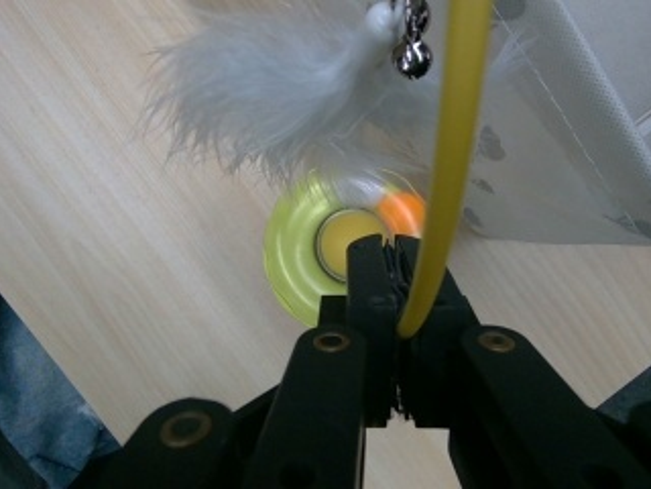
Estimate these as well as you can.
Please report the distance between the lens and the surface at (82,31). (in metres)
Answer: Approximately 0.32 metres.
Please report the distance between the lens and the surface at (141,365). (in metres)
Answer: Approximately 0.33 metres.
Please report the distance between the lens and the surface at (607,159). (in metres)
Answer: Approximately 0.15 metres.
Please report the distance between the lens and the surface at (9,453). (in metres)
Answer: Approximately 0.37 metres.
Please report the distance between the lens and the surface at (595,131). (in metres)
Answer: Approximately 0.14 metres.
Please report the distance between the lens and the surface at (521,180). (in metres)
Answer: Approximately 0.21 metres.
